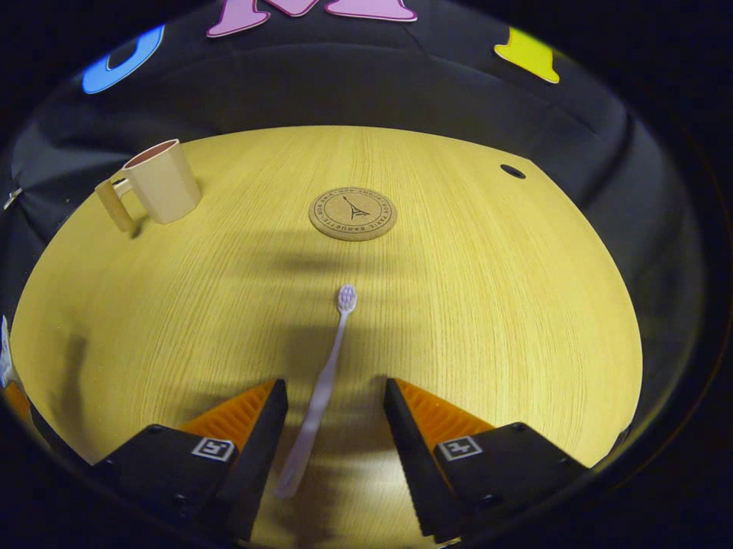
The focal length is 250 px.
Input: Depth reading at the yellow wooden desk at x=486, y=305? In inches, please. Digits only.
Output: 8.1
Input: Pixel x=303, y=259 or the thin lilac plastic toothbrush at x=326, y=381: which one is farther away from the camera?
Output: pixel x=303, y=259
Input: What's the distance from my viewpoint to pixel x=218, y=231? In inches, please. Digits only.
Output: 9.0
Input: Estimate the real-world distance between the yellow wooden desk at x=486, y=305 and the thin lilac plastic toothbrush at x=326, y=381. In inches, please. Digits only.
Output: 6.1
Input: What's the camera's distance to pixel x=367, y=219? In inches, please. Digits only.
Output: 10.0
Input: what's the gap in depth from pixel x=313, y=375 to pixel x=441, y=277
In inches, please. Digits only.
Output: 2.6
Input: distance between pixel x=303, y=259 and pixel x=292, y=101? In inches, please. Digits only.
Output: 17.1
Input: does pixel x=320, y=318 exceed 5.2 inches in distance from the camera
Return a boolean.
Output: True
